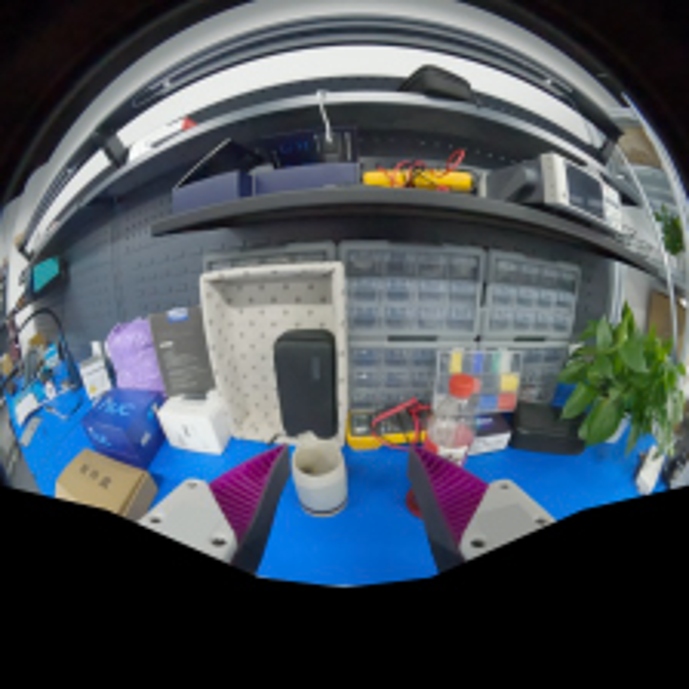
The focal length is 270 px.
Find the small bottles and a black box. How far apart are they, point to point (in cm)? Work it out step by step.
Small bottles: at (450, 432), depth ≈ 38.8 cm
Black box: at (306, 382), depth ≈ 59.7 cm
Gap in the image plane ≈ 26.1 cm
Depth gap = 59.7 − 38.8 = 20.9 cm
Total distance = √(gap in the image plane² + depth gap²) = √(26.1² + 20.9²) = 33.4 cm
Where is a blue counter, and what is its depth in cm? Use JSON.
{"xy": [355, 530], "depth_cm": 42.6}
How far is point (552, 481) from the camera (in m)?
0.43
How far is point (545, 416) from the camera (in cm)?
53.8
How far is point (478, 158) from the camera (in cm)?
60.8
